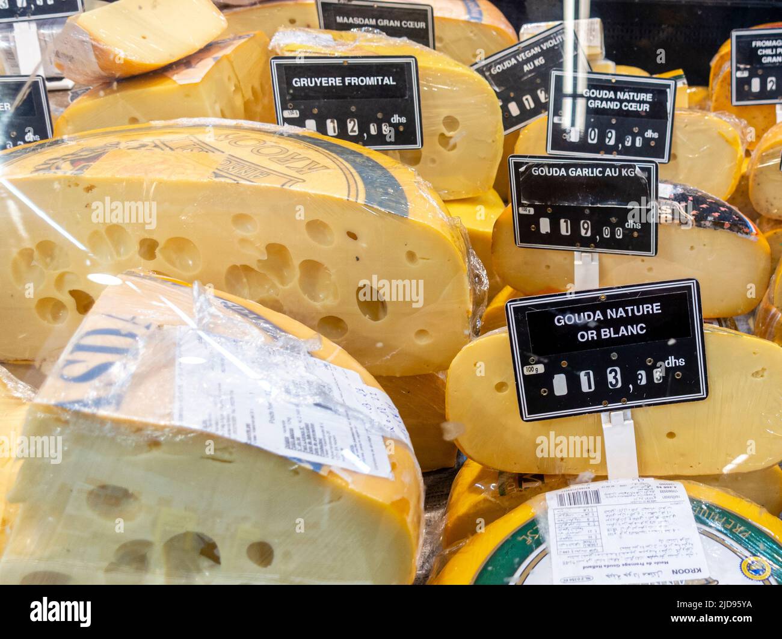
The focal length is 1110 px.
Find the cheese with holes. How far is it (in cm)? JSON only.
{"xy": [677, 257], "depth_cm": 84.0}
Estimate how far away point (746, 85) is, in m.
1.08
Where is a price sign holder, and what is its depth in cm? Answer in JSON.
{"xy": [351, 98], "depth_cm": 90.4}
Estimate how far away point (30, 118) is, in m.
0.91
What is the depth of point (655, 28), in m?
1.17
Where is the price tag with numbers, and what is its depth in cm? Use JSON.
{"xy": [609, 349], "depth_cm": 72.0}
